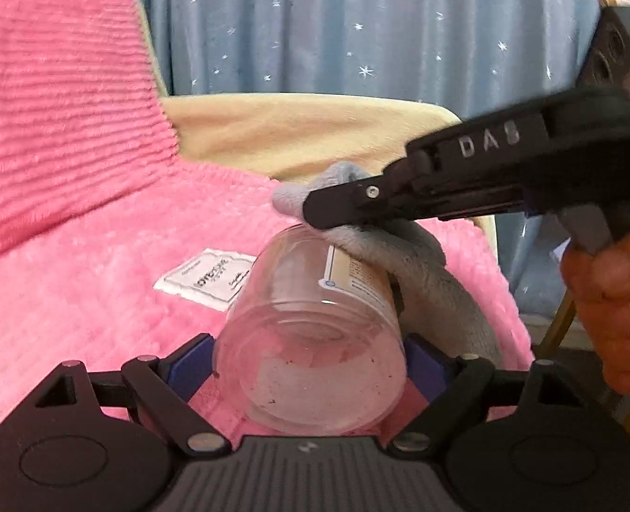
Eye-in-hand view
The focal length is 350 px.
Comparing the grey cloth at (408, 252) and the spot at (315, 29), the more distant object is the spot at (315, 29).
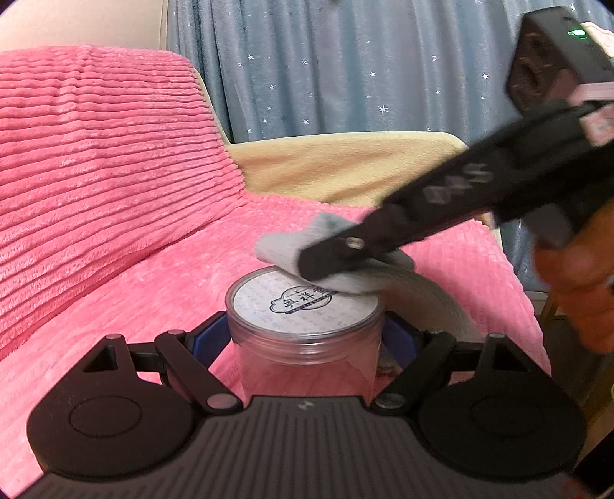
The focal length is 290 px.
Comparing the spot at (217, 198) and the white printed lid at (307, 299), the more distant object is the spot at (217, 198).
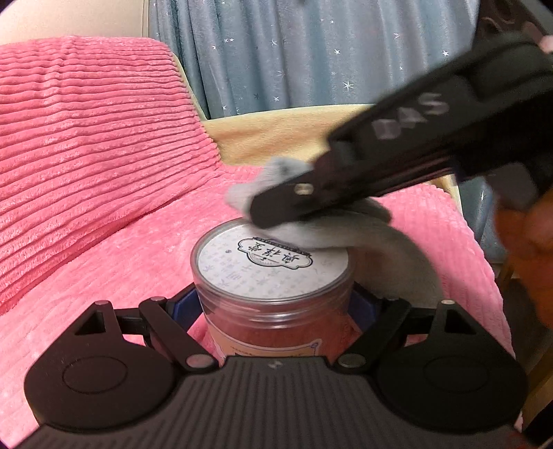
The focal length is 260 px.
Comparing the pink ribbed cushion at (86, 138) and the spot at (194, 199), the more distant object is the spot at (194, 199).
